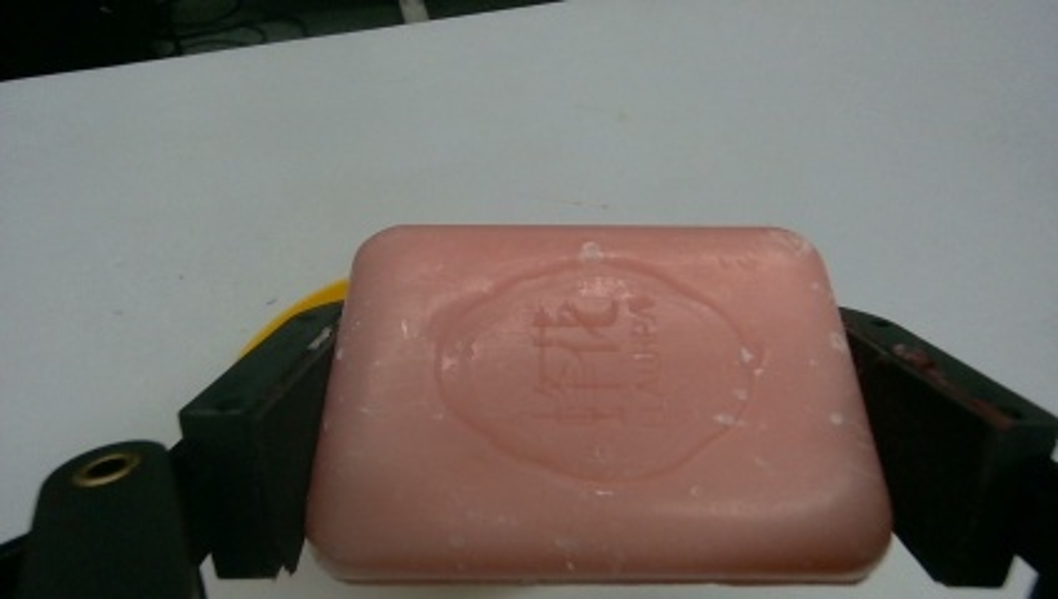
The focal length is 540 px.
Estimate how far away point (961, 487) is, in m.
0.066
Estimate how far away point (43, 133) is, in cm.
27.9
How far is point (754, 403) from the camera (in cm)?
7.4
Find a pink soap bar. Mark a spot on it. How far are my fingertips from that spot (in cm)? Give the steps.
Where the fingertips would meet: at (575, 335), depth ≈ 11.4 cm
Pink soap bar: at (597, 418), depth ≈ 7.2 cm
Forward = object depth − fingertip depth = 7.2 − 11.4 = -4.2 cm
Right of the fingertips ≈ -0.1 cm
Down from the fingertips ≈ 0.8 cm
Distance = √(forward² + right² + down²) = √((-4.2)² + (-0.1)² + 0.8²) = 4.3 cm
